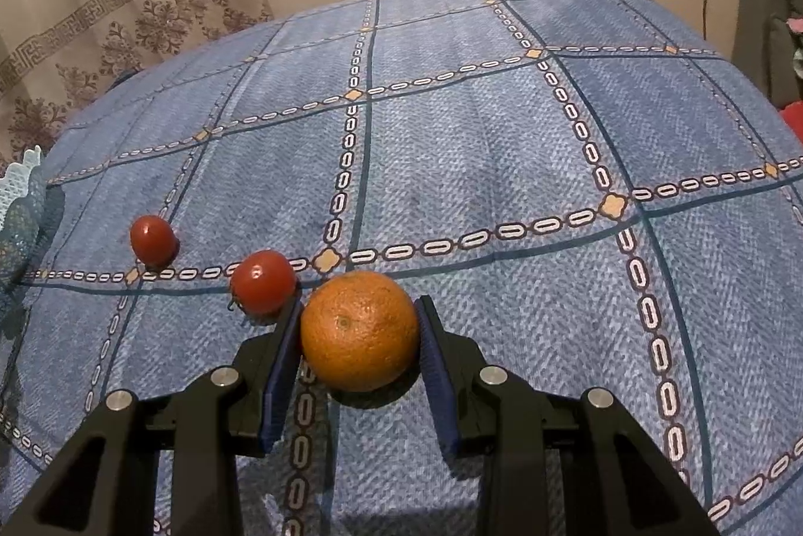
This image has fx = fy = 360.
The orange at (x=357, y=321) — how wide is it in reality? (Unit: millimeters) About 35mm across.
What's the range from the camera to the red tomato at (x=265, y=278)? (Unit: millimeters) I'd estimate 137mm.
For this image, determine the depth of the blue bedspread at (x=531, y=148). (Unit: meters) Approximately 0.163m.
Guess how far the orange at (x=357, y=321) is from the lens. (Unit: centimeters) Its depth is about 10.1cm.
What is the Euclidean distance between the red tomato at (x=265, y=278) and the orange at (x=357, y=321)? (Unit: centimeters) About 5.1cm, straight-line.
